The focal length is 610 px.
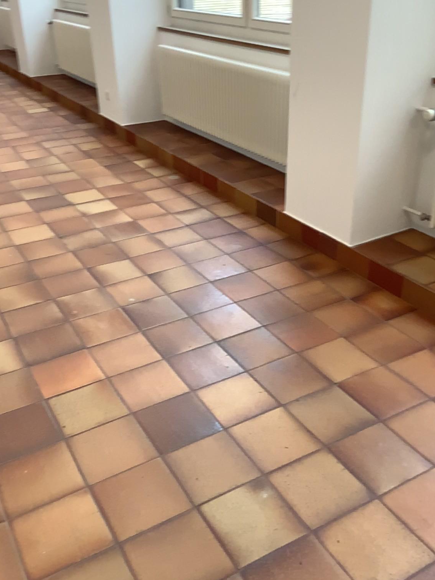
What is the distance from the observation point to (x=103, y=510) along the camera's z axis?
1859 millimetres

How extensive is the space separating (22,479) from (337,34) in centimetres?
238

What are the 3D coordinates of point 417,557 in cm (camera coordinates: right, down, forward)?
(55, 74, 169)

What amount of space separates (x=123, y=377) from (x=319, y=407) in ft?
2.56

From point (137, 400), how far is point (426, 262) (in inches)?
64.1

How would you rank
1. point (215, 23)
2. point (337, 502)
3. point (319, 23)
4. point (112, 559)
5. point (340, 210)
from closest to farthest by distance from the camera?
point (112, 559)
point (337, 502)
point (319, 23)
point (340, 210)
point (215, 23)

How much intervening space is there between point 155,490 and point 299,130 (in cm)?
206

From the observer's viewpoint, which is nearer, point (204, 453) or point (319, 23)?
point (204, 453)

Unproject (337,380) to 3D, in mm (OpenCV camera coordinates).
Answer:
(472, 359, 2405)

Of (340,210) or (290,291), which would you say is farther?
(340,210)

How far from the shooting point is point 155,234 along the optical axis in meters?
3.74

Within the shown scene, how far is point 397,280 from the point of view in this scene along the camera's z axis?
304 cm

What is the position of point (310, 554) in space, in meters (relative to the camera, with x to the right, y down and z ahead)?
(0.26, 0.73, 1.70)

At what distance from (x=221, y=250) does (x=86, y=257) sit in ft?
2.51

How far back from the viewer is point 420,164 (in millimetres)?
3215

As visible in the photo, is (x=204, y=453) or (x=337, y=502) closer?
(x=337, y=502)

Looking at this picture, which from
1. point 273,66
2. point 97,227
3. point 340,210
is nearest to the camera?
point 340,210

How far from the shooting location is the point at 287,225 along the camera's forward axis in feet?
12.4

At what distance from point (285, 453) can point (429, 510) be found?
48 centimetres

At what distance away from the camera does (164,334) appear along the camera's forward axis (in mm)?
2729

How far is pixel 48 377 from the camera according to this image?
97.0 inches

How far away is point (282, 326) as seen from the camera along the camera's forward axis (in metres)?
2.77

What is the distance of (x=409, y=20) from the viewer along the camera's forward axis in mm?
2837
